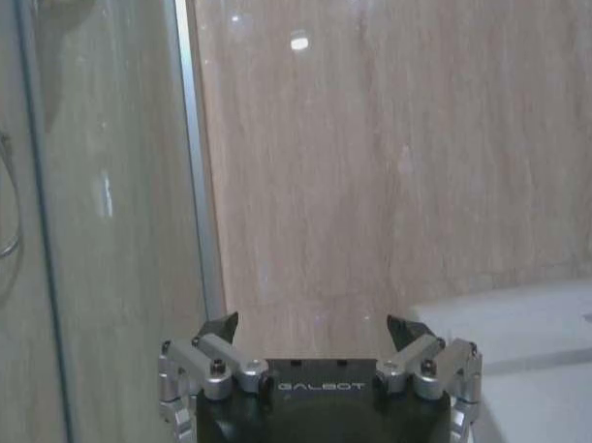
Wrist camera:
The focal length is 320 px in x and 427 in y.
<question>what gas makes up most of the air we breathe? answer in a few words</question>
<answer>nitrogen, about 78 percent</answer>
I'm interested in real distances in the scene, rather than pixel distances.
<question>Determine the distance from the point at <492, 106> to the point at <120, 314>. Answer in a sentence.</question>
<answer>From the point at <492, 106> to the point at <120, 314> it is 73.2 centimeters.</answer>
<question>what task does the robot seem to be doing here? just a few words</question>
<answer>unclear, maybe moving around a bathroom</answer>
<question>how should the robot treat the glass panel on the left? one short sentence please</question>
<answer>move slowly near it and avoid knocking it with the metal fingers, since glass can crack or scratch.</answer>
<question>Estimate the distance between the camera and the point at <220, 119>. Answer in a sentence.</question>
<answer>Measured from the camera, the point at <220, 119> is 59.0 centimeters away.</answer>
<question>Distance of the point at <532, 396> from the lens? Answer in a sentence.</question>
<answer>The point at <532, 396> lies at roughly 29.7 centimeters from the camera.</answer>
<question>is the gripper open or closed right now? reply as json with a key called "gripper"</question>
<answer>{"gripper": "open"}</answer>
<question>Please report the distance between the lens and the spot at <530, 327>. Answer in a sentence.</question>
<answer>Relative to the camera, the spot at <530, 327> sits at a depth of 33.4 centimeters.</answer>
